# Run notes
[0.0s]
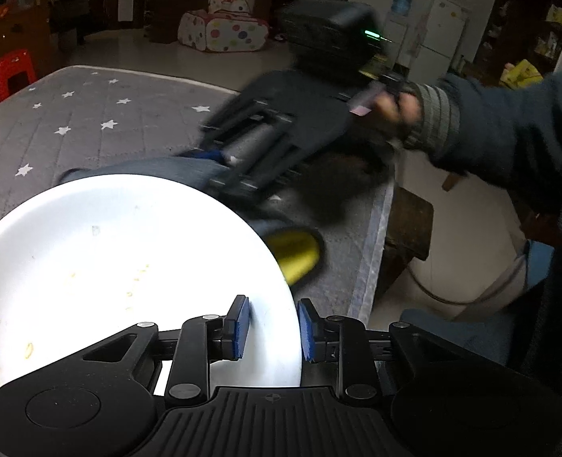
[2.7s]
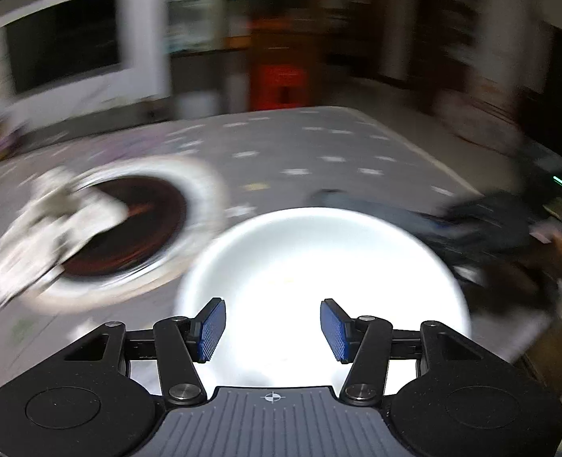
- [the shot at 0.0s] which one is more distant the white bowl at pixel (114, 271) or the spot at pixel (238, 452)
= white bowl at pixel (114, 271)
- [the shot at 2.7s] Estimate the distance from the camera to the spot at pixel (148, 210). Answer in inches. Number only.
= 15.3
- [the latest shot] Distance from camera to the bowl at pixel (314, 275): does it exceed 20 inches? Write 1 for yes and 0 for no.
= 0
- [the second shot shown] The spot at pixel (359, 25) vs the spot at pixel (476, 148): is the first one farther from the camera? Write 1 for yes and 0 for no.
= 1
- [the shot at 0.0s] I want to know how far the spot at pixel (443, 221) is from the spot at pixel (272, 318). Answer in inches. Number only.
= 68.7
